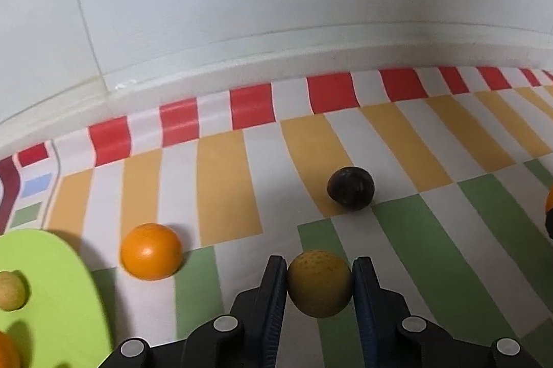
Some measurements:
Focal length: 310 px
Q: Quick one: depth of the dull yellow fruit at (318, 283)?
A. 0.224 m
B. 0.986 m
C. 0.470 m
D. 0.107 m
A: D.
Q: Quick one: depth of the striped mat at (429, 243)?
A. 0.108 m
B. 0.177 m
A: B.
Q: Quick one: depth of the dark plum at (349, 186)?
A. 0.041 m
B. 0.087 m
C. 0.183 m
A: C.
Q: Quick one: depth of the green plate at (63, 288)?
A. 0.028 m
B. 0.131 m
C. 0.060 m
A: B.
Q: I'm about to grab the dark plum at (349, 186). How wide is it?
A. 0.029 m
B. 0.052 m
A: A.
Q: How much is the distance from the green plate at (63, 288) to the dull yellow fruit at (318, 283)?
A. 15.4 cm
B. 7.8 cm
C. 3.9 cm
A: A.
